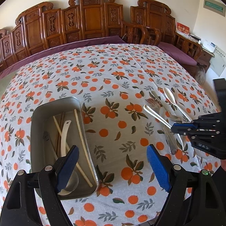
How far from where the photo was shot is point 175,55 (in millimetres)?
819

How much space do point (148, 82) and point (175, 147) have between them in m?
0.243

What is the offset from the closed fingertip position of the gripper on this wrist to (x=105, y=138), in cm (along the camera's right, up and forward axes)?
(-1.6, -1.7, 10.9)

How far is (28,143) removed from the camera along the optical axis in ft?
0.699

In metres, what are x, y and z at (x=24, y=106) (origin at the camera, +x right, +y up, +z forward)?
(-0.318, 0.030, 0.285)

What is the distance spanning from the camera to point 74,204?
14.7cm

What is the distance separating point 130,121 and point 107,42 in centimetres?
98.6

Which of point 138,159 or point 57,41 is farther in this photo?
point 57,41

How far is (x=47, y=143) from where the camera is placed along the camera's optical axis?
0.220 meters

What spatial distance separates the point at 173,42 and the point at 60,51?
151.1 centimetres

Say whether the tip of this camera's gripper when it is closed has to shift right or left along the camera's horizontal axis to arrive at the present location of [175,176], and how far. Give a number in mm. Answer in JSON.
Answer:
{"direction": "right", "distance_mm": 50}

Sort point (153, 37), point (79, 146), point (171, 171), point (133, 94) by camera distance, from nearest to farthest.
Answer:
point (171, 171) → point (79, 146) → point (133, 94) → point (153, 37)

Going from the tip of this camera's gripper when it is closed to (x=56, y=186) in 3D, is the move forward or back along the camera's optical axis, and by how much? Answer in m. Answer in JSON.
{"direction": "back", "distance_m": 0.071}

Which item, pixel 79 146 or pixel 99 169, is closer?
pixel 99 169

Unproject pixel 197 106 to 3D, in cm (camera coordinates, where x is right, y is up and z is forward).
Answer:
(32.4, 2.9, 31.5)

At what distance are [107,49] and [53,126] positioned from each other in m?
0.502

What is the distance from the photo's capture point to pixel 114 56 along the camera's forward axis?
47.3 centimetres

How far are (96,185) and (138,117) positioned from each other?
194 millimetres

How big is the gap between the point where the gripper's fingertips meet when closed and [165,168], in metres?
0.072

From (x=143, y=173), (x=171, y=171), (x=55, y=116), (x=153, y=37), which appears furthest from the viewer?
(x=153, y=37)

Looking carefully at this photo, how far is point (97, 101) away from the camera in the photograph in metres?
0.301

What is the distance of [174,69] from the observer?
0.455 m

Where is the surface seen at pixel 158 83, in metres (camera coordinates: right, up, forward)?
(0.170, 0.113, 0.367)

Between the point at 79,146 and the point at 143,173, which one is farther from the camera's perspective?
the point at 79,146

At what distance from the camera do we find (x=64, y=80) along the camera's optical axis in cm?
35.8

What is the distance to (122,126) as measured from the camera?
25.9cm

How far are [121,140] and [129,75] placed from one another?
0.253 m
